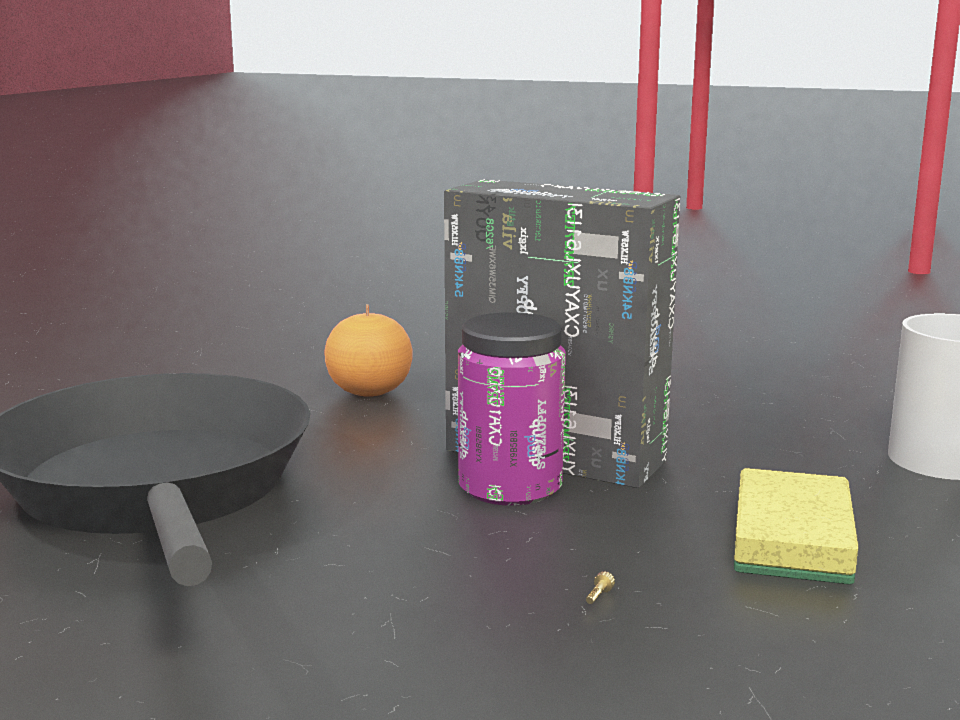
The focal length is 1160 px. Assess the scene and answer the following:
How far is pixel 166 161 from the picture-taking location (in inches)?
101.95

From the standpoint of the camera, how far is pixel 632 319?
0.830 m

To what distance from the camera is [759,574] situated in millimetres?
735

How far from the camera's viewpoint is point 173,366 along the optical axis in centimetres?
114.9

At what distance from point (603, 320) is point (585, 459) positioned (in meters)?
0.111

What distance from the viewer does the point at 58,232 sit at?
1.805 meters

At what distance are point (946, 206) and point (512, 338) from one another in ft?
4.926

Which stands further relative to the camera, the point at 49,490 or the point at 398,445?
the point at 398,445

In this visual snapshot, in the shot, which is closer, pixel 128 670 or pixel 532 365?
pixel 128 670

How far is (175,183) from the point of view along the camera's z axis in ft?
7.489

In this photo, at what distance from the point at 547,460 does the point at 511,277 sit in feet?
0.462

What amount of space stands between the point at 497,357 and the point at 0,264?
1038 millimetres

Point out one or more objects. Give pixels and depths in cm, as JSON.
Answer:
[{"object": "jar", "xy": [511, 408], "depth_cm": 80.7}, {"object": "sponge", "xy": [795, 527], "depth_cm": 74.0}]

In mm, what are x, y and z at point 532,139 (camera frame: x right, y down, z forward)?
(136, -570, 3004)

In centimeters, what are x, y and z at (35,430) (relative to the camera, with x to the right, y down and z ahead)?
(-34.7, 5.5, 90.8)

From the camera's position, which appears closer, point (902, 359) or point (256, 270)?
point (902, 359)

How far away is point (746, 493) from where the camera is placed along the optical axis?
0.791 meters

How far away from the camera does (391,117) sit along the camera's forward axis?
3.553 meters
